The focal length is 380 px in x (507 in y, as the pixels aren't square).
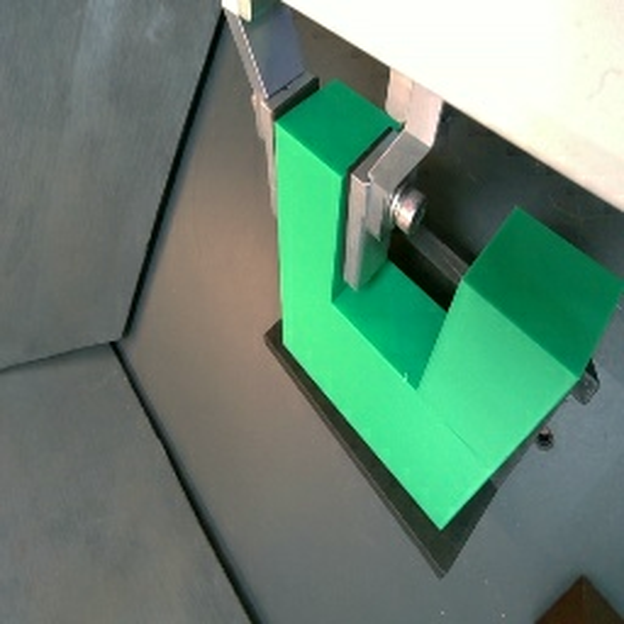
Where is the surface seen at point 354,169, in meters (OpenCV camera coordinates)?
(0.015, -0.032, 0.115)

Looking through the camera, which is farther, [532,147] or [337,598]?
[337,598]

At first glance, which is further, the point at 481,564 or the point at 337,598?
the point at 337,598

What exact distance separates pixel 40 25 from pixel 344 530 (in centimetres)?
32.0

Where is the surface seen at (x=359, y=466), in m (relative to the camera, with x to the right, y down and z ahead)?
(0.025, 0.055, 0.178)

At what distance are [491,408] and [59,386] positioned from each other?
36.5 cm

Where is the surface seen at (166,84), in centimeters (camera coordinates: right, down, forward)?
(-10.0, -12.3, 27.3)

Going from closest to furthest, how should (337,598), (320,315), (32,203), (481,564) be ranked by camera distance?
(320,315) < (481,564) < (337,598) < (32,203)

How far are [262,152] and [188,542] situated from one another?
22.1 cm

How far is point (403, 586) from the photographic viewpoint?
20.6cm

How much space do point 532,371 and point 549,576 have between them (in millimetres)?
121

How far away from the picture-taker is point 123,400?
33.5 cm

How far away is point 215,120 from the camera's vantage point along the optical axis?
276mm

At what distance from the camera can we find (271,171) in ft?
0.457

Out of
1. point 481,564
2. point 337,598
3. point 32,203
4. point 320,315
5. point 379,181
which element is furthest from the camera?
point 32,203

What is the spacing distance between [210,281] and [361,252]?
0.183 m

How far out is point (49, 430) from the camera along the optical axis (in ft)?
1.071

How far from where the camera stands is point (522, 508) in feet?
0.565

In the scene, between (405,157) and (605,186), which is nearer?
(605,186)

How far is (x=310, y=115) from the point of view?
0.412ft

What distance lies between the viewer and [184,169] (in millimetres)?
298

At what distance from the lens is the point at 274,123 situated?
0.417 feet

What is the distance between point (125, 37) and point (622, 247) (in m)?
0.301
